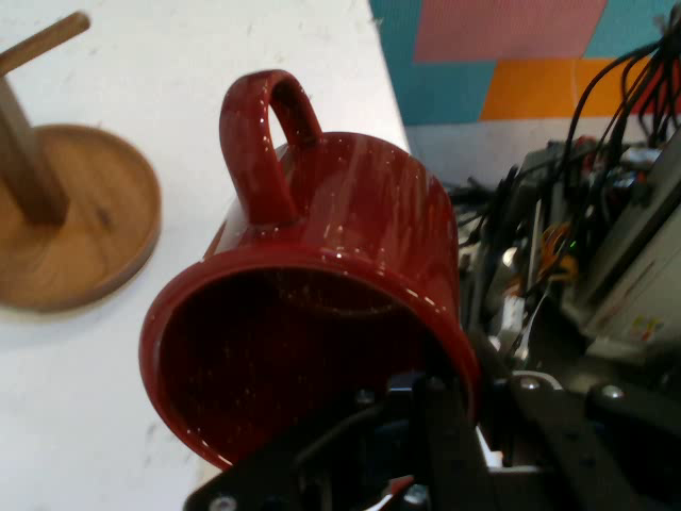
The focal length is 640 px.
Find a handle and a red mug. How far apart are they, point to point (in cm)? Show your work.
Handle: pixel (261, 185), depth ≈ 14.4 cm
Red mug: pixel (322, 287), depth ≈ 23.1 cm
Gap across the image ≈ 3.0 cm
Depth gap = 23.1 − 14.4 = 8.7 cm
Straight-line distance = √(gap across the image² + depth gap²) = √(3.0² + 8.7²) = 9.2 cm
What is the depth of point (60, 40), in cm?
31.7
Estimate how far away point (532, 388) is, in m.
0.138
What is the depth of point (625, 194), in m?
0.709
